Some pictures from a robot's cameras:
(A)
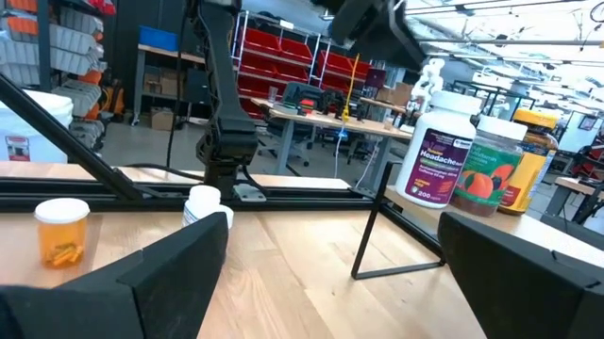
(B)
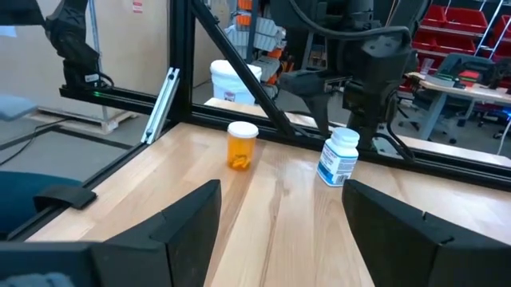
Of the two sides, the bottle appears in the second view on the right.
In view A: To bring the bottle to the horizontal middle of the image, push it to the left.
